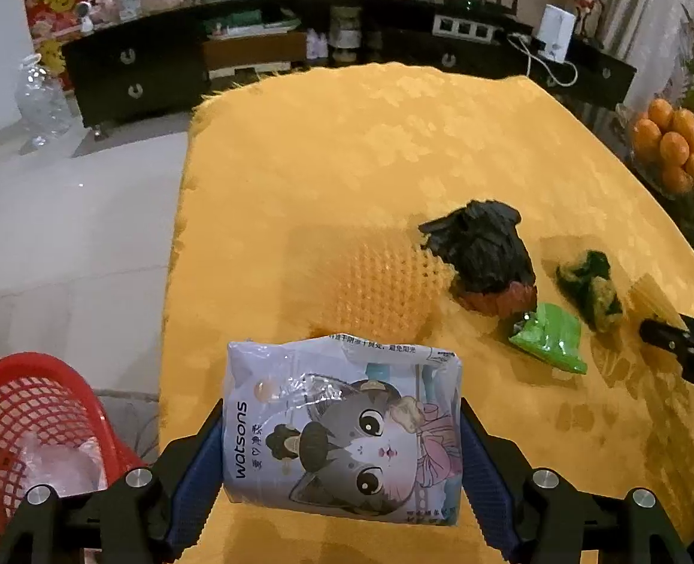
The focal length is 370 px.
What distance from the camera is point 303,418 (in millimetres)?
95

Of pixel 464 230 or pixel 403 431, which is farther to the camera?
pixel 464 230

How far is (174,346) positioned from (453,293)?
18.1 centimetres

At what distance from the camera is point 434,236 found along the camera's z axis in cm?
24.1

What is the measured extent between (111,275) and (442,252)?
78.2 centimetres

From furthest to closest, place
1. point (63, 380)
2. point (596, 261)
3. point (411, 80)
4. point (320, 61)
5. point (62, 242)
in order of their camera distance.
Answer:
point (320, 61) → point (62, 242) → point (411, 80) → point (596, 261) → point (63, 380)

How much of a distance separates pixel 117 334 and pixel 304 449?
709mm

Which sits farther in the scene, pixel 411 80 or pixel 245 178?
pixel 411 80

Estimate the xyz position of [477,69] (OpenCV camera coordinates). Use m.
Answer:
(0.488, -0.807, 1.166)

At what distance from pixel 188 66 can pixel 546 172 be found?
1209 millimetres

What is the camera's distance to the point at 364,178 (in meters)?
0.32

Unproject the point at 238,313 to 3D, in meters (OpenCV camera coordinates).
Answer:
(-0.067, 0.019, 0.222)

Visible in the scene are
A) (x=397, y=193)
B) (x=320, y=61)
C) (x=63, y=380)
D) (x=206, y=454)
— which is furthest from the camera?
(x=320, y=61)

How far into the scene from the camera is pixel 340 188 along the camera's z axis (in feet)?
1.01

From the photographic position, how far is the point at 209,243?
10.19 inches

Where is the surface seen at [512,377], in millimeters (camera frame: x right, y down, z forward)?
(102, 57, 206)

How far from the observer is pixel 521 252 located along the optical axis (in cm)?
22.3

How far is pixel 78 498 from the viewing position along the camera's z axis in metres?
0.06

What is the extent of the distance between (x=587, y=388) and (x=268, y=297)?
0.22 meters

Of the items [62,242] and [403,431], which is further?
[62,242]

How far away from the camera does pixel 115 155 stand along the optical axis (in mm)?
1054

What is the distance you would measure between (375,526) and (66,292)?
0.88 m

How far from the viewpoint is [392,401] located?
0.10 m
